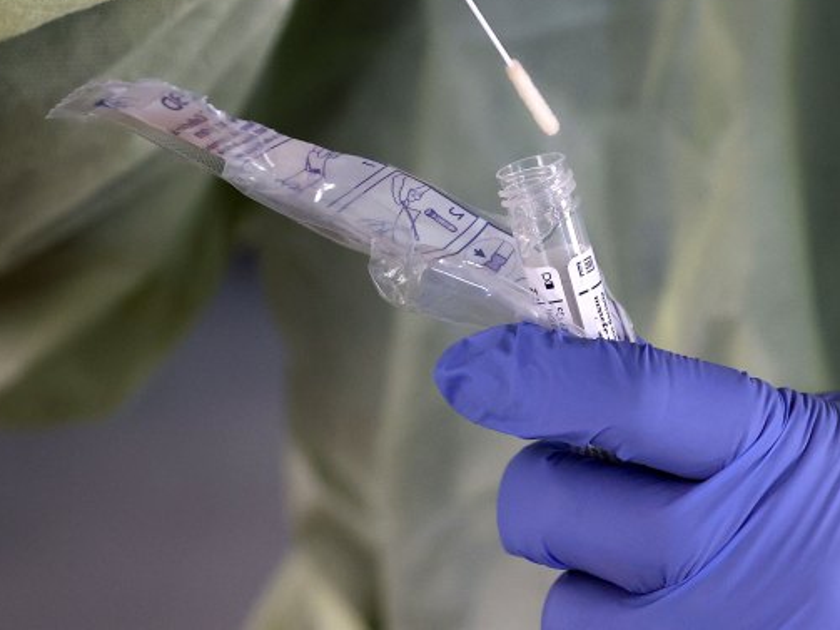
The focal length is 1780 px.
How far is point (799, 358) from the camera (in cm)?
45.0
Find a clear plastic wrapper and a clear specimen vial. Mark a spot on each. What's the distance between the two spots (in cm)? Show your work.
Clear plastic wrapper: at (341, 201), depth: about 35.0 cm
Clear specimen vial: at (558, 248), depth: about 35.3 cm
Gap in the image plane: about 4.4 cm
Depth gap = 35.3 - 35.0 = 0.3 cm
Straight-line distance = sqrt(gap in the image plane^2 + depth gap^2) = sqrt(4.4^2 + 0.3^2) = 4.4 cm
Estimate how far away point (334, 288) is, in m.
0.491
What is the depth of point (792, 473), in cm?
36.4
